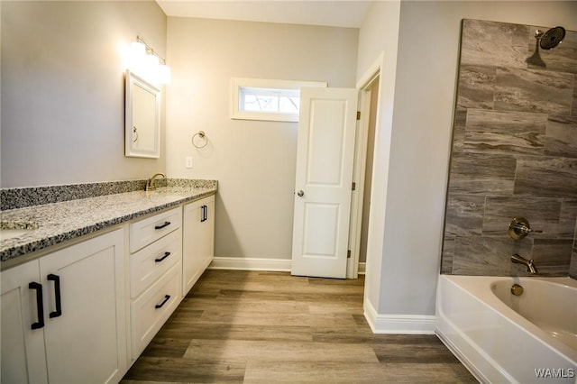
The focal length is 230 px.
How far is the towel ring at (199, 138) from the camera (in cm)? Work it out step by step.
Opposite edges: (199, 130), (199, 149)
Actual size ≈ 19.9 cm
Apparent size = 149 − 130 = 19 px
Distance = focal length × actual size / apparent size = 230 × 19.9 / 19 = 240.9 cm
